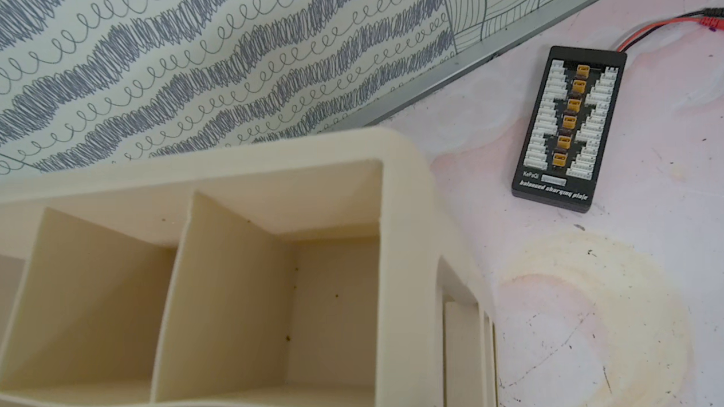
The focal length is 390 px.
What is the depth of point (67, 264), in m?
0.126
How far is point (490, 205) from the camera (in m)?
0.366
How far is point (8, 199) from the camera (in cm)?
11.7
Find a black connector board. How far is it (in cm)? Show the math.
Location: (559, 164)
Edges: (549, 203), (587, 49)
Apparent size = sqrt((587 - 549)^2 + (203 - 49)^2) = 159 px
Actual size: about 14.4 cm
Depth = focal length * actual size / apparent size = 390 * 14.4 / 159 = 35.3 cm
